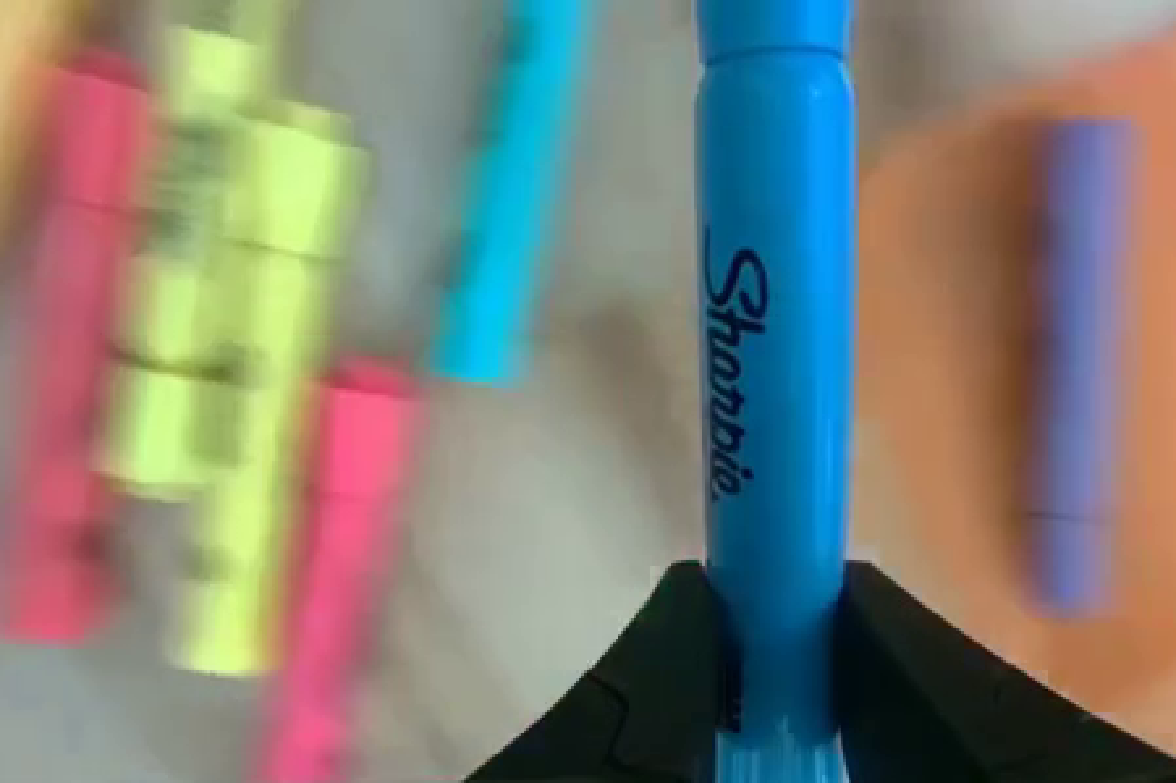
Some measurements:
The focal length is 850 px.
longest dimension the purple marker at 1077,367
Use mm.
I'd say 126 mm.

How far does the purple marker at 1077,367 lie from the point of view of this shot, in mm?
Approximately 218 mm.

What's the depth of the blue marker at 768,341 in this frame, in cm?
8.9 cm.

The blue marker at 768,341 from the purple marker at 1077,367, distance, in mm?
157 mm

